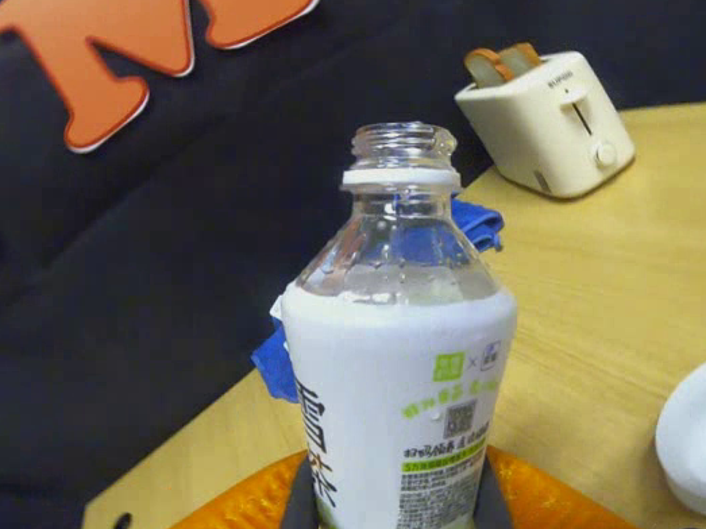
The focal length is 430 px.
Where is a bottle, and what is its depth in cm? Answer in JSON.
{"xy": [396, 308], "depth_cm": 9.6}
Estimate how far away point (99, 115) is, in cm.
42.7
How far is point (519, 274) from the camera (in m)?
0.443
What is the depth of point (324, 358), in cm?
10.1
